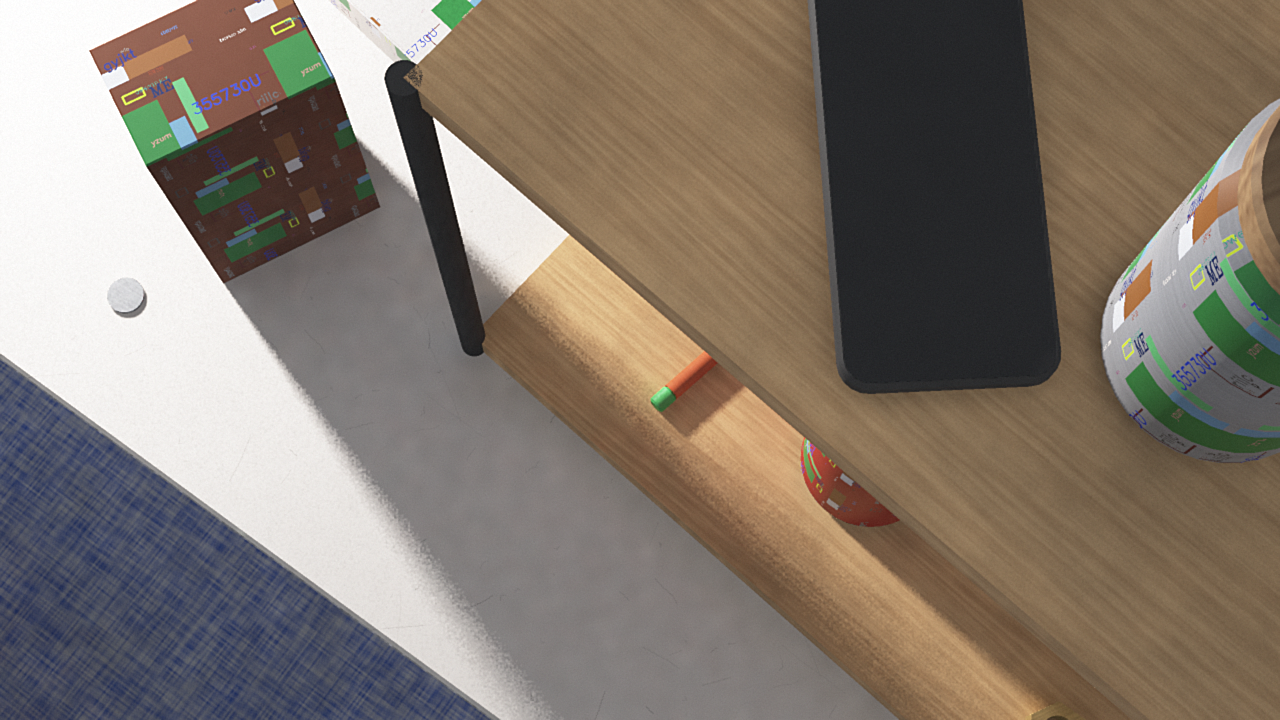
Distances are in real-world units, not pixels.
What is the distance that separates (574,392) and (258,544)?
0.562 feet

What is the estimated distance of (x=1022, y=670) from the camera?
91.7cm

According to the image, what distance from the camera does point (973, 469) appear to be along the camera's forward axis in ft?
2.022

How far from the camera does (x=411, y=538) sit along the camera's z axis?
946 mm

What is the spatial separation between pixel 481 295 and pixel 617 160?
34.6 cm

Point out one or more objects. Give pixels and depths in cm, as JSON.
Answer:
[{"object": "box", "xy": [239, 127], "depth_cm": 82.7}]

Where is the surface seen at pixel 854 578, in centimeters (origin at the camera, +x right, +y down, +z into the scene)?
(10.3, 10.5, 92.8)

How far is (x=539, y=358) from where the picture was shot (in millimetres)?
954

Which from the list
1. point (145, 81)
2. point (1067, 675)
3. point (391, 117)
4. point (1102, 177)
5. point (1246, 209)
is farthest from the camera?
point (391, 117)

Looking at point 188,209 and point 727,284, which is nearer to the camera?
point 727,284

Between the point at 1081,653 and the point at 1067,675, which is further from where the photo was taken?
the point at 1067,675

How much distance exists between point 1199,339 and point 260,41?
1.490ft

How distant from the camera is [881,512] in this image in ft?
2.928

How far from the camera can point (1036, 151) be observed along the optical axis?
636 mm

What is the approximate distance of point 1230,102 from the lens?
0.650m

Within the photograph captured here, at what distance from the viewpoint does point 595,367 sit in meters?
0.953

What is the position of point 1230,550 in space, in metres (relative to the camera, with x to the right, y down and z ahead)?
(0.186, 0.060, 0.610)

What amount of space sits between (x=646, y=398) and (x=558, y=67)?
0.323 metres
